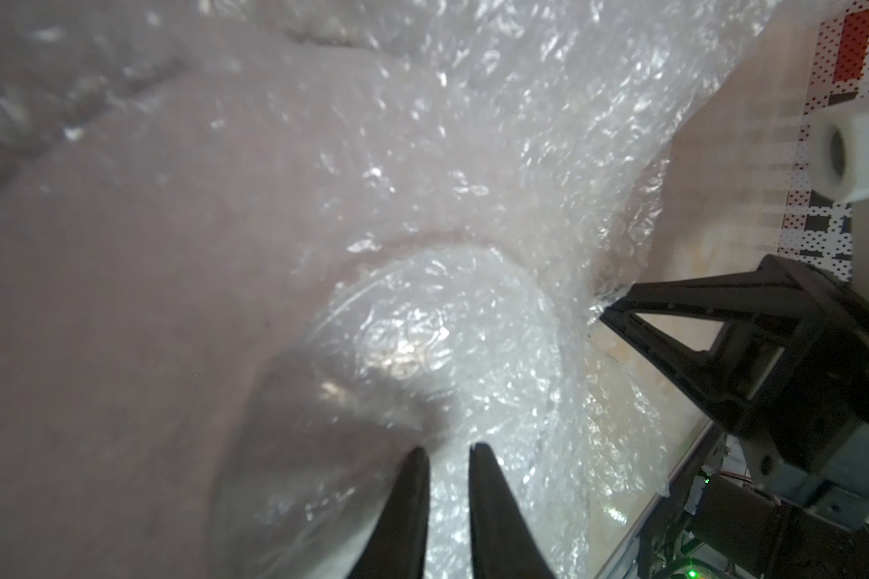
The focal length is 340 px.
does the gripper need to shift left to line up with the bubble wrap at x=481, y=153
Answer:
no
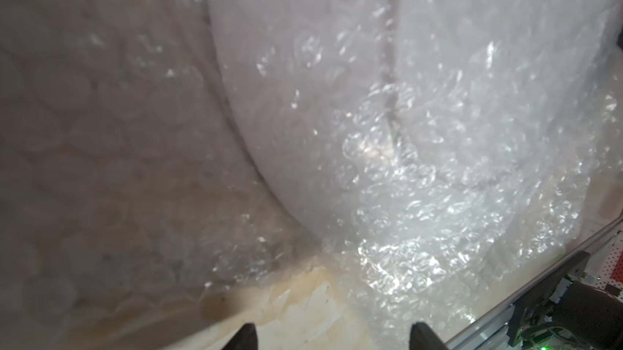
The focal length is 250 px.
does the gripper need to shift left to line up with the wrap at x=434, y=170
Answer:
no
